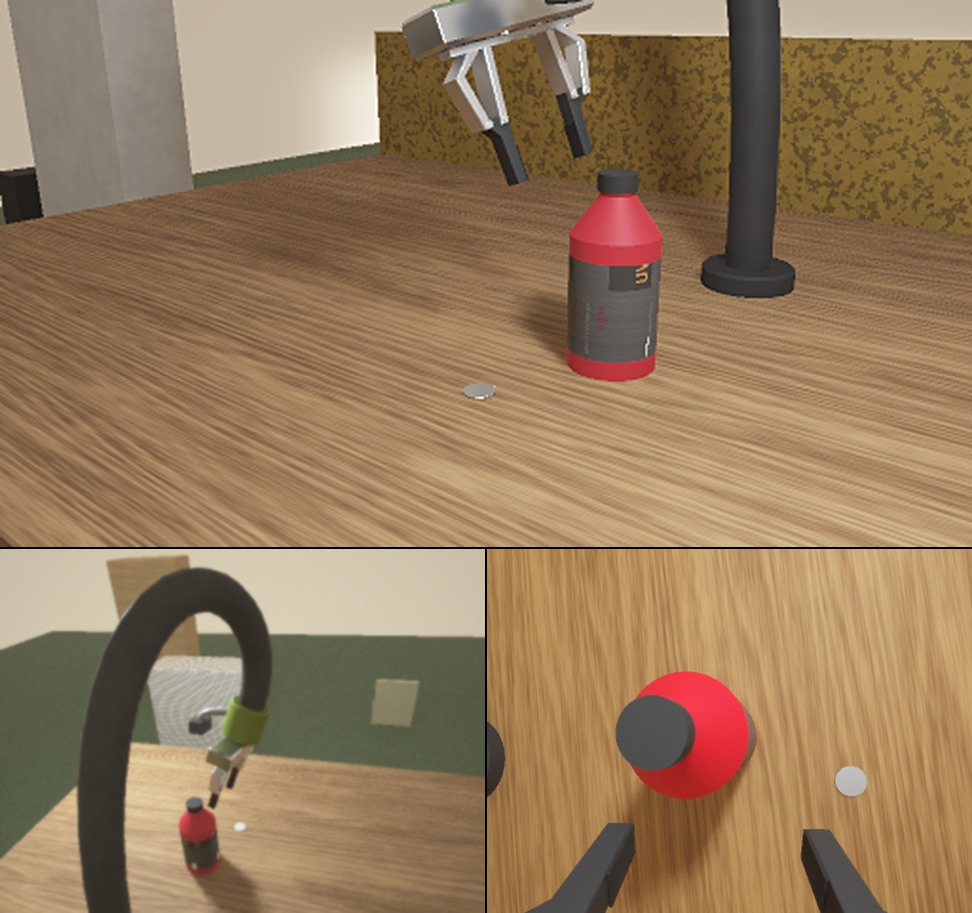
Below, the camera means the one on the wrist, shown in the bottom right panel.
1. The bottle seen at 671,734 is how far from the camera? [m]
0.121 m.
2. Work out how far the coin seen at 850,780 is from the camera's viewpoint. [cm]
25.5 cm.
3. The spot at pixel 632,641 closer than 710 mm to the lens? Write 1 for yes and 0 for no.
1
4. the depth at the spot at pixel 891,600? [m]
0.256 m.
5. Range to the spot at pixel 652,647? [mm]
282 mm.
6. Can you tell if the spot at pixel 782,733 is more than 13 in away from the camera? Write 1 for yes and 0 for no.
0
